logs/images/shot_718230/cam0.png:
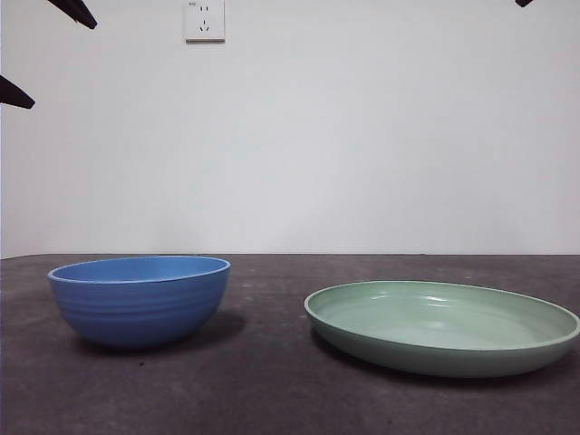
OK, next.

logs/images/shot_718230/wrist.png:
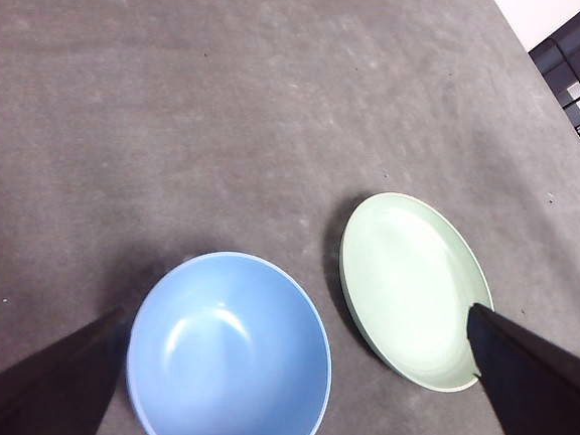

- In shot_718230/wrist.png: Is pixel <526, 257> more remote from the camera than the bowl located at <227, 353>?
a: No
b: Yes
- b
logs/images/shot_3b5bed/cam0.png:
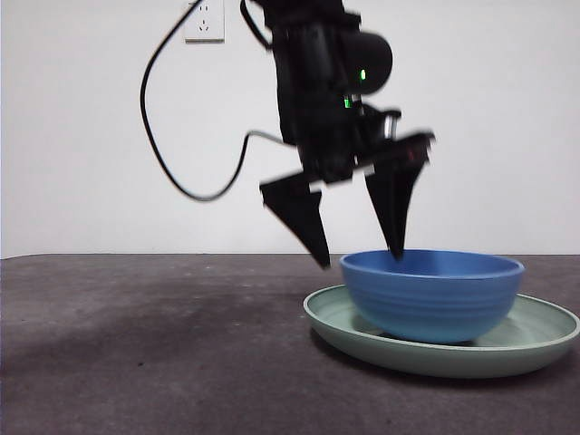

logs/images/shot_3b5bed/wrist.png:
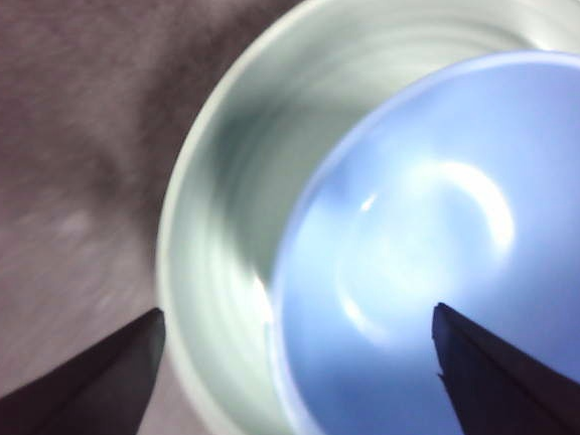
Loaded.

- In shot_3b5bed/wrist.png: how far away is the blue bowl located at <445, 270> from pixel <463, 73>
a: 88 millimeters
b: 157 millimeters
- a
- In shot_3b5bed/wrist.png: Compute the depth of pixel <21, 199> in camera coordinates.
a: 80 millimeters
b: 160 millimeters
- b
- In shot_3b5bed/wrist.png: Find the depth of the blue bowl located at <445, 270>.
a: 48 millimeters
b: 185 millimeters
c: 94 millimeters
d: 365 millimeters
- b
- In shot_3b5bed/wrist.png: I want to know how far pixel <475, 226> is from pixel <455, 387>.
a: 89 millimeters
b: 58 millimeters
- a
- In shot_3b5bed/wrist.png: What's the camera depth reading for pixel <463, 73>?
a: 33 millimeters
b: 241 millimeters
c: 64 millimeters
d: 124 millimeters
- d
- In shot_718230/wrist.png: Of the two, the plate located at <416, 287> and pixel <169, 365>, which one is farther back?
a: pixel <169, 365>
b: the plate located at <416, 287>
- b
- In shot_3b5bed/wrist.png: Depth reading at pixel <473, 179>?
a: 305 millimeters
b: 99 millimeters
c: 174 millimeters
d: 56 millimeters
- c
